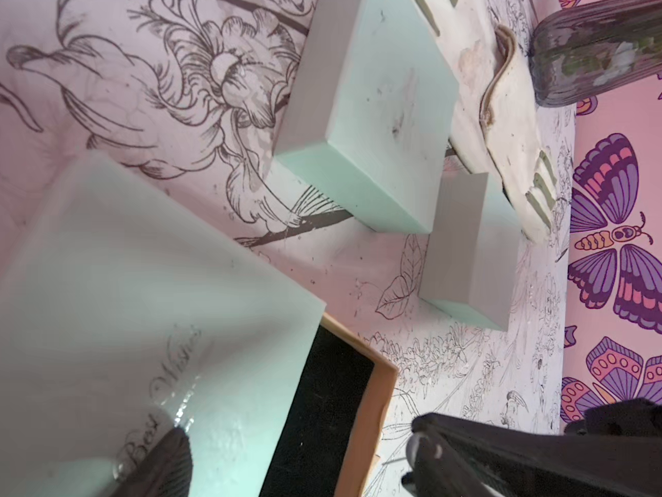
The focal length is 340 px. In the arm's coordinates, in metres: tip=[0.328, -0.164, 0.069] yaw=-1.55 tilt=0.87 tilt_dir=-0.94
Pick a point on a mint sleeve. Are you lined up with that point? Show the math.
Mint sleeve: at (84, 336)
Going straight down, the gripper lands at: (253, 419)
Offset right in the picture ≈ -0.046 m
Offset up in the picture ≈ 0.033 m
Picture right, in the arm's axes = (cos(yaw), sin(yaw)) = (cos(-1.55), sin(-1.55)) = (0.021, -1.000)
Picture up, in the arm's axes = (-sin(yaw), cos(yaw)) = (1.000, 0.021)
Move = offset right × picture right + offset up × picture up = -0.046 × (0.021, -1.000) + 0.033 × (1.000, 0.021) = (0.032, 0.047) m
New position = tip + move = (0.328, -0.164) + (0.032, 0.047) = (0.360, -0.117) m
Length of the move = √(0.032² + 0.047²) = 0.057 m
Lined up (within 0.02 m)? 0.057 ≥ 0.02, so no
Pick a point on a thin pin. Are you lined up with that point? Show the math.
Thin pin: at (394, 460)
Going straight down, the gripper lands at: (253, 419)
Offset right in the picture ≈ 0.145 m
Offset up in the picture ≈ -0.087 m
Picture right, in the arm's axes = (cos(yaw), sin(yaw)) = (cos(-1.55), sin(-1.55)) = (0.021, -1.000)
Picture up, in the arm's axes = (-sin(yaw), cos(yaw)) = (1.000, 0.021)
Move = offset right × picture right + offset up × picture up = 0.145 × (0.021, -1.000) + (-0.087) × (1.000, 0.021) = (-0.084, -0.147) m
New position = tip + move = (0.328, -0.164) + (-0.084, -0.147) = (0.244, -0.311) m
Length of the move = √((-0.084)² + (-0.147)²) = 0.169 m
Lined up (within 0.02 m)? 0.169 ≥ 0.02, so no
